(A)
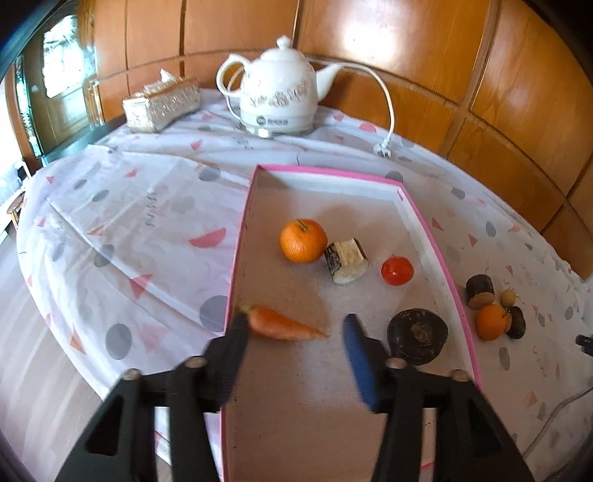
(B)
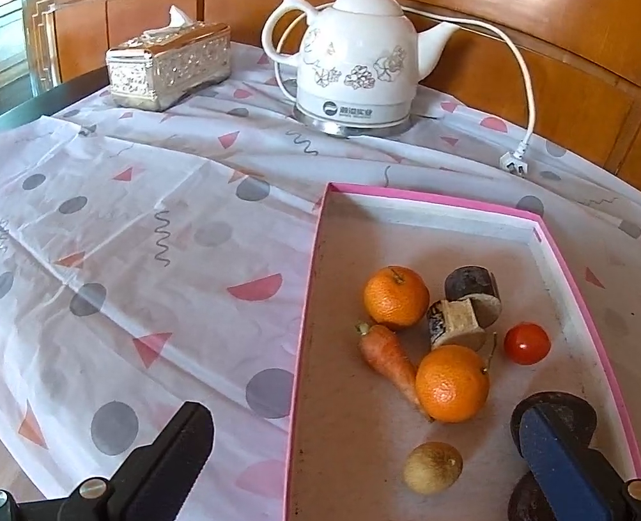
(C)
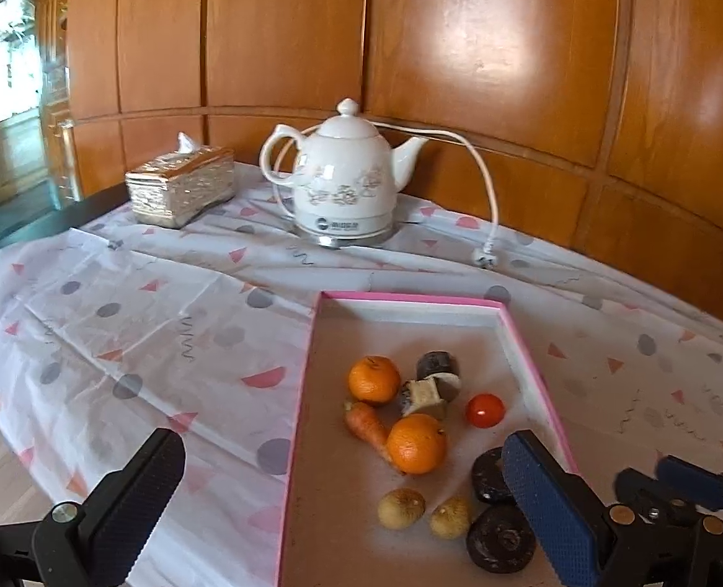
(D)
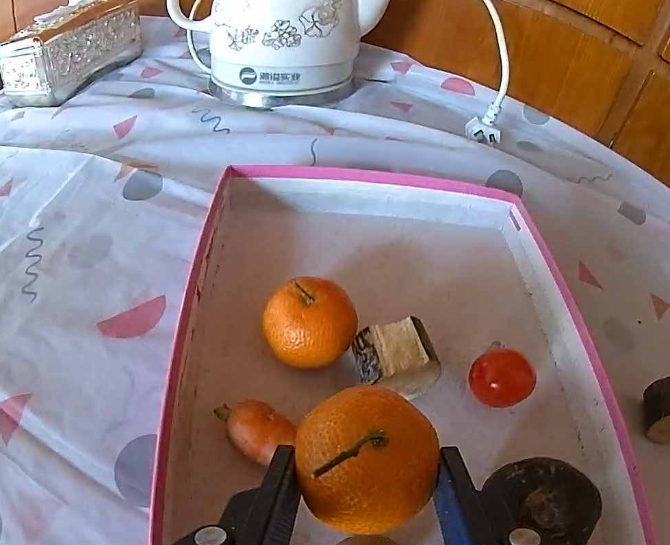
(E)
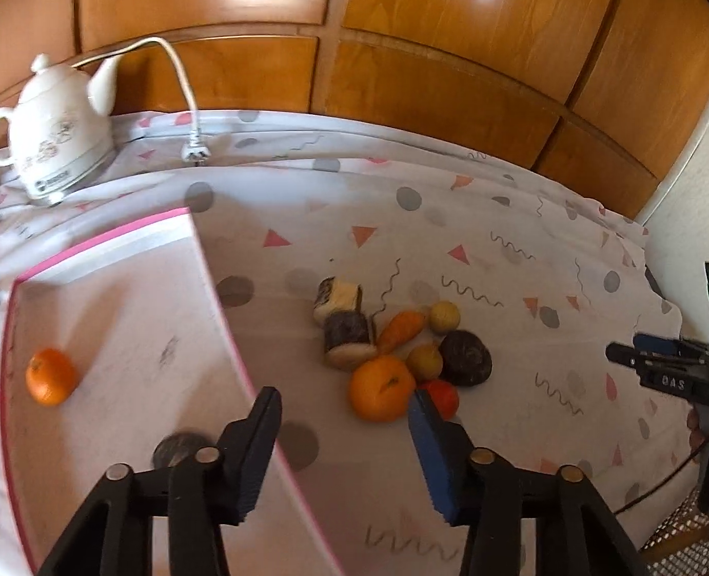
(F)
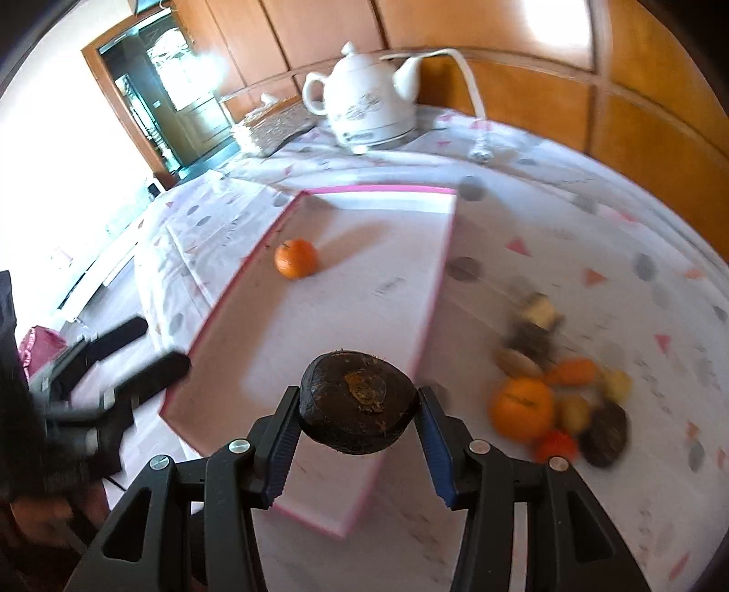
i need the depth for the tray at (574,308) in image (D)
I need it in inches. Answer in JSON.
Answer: {"estimate_in": 7.7}
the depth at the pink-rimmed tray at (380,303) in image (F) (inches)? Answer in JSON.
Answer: {"estimate_in": 9.0}
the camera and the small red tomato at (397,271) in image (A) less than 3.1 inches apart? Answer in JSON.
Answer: {"estimate": false}
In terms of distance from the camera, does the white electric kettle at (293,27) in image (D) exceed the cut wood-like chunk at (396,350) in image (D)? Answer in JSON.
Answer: {"estimate": true}
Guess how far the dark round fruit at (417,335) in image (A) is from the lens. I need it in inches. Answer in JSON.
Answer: {"estimate_in": 5.7}
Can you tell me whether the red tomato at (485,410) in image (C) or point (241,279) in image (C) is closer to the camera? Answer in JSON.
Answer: {"estimate": "red tomato at (485,410) in image (C)"}
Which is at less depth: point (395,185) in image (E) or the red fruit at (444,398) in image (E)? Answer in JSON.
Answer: {"estimate": "red fruit at (444,398) in image (E)"}
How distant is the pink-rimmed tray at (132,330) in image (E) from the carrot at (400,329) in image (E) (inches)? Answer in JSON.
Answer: {"estimate_in": 7.7}
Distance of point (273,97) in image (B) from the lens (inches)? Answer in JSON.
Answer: {"estimate_in": 20.8}
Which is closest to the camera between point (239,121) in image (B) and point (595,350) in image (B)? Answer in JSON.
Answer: {"estimate": "point (595,350) in image (B)"}
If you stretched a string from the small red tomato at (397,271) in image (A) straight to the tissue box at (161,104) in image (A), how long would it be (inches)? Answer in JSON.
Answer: {"estimate_in": 21.1}
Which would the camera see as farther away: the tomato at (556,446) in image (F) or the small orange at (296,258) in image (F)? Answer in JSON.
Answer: {"estimate": "small orange"}
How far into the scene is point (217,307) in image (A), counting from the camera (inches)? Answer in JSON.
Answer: {"estimate_in": 6.7}
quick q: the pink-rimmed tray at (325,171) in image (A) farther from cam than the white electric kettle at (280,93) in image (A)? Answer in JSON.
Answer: {"estimate": false}
